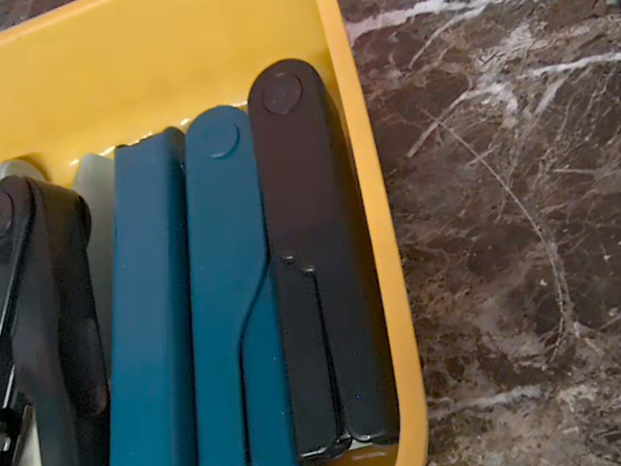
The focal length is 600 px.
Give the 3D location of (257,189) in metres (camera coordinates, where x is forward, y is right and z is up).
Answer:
(0.241, -0.019, 0.015)

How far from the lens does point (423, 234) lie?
27.2 cm

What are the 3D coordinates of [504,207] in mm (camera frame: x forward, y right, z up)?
(263, 89, 10)

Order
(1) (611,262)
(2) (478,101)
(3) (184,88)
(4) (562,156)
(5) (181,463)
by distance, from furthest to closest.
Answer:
1. (3) (184,88)
2. (2) (478,101)
3. (4) (562,156)
4. (1) (611,262)
5. (5) (181,463)

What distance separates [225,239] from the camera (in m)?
0.24

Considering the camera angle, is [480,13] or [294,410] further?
[480,13]

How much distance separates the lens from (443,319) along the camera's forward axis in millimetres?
253

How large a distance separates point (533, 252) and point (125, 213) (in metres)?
0.17

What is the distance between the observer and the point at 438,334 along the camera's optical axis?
25.1 cm

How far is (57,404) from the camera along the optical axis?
21.0 cm

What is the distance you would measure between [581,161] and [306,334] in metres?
0.15

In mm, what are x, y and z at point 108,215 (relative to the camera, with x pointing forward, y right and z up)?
(273, -84, 5)

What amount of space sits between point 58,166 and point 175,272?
0.15 metres

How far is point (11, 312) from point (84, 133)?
0.417 feet

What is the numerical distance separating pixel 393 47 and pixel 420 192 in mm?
81

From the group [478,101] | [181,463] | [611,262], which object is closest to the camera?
[181,463]

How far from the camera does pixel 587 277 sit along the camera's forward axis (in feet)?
0.78

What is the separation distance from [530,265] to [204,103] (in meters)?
0.19

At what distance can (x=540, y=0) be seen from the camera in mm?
300

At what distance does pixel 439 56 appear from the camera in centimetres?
30.7

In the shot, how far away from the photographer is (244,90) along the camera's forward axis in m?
0.33

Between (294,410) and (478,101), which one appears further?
(478,101)

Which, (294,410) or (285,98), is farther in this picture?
(285,98)
